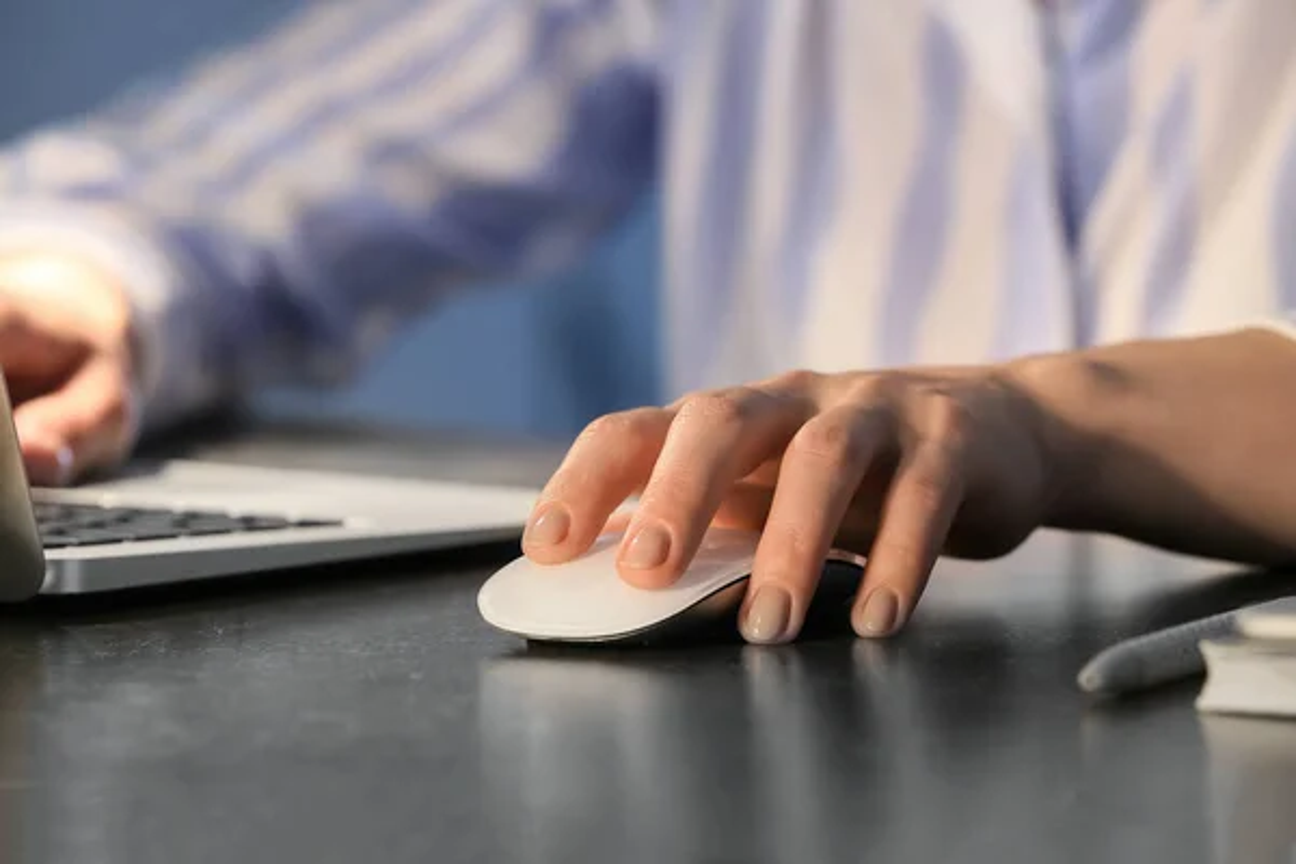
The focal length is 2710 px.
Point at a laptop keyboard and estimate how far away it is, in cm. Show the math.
Location: (147, 523)
Edge pixels: (37, 523), (340, 523)
Span in the image = 340 - 37 = 303 px
Actual span ≈ 9.7 cm
Depth = focal length * actual span / span in the image = 2710 * 9.7 / 303 = 86.8 cm
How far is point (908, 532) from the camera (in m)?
0.782
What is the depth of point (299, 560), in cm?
85.8
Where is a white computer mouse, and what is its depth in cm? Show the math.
Location: (612, 599)
Edge pixels: (478, 608), (858, 556)
Span in the image = sqrt((858 - 478)^2 + (608 - 556)^2) = 384 px
Actual span ≈ 10.7 cm
Depth = focal length * actual span / span in the image = 2710 * 10.7 / 384 = 75.5 cm
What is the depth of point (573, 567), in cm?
76.6
